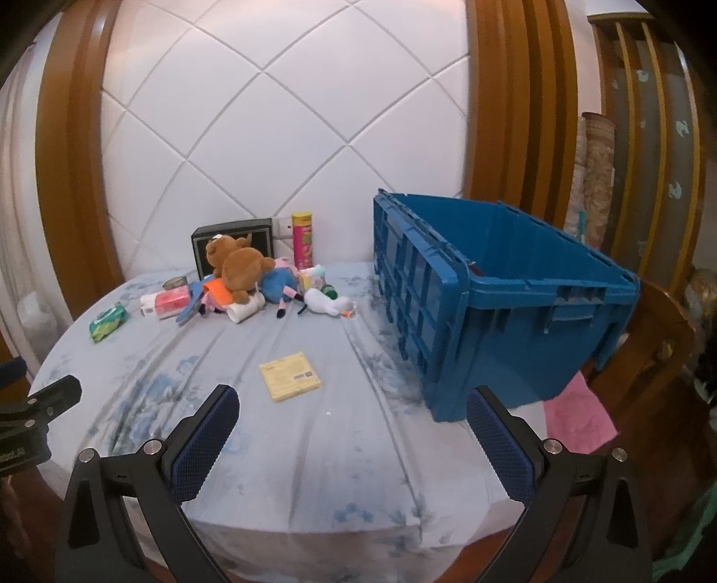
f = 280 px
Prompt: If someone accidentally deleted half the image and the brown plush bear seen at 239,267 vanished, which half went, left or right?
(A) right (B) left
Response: B

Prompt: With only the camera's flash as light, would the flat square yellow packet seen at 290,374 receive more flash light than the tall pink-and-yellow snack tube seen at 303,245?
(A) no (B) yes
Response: B

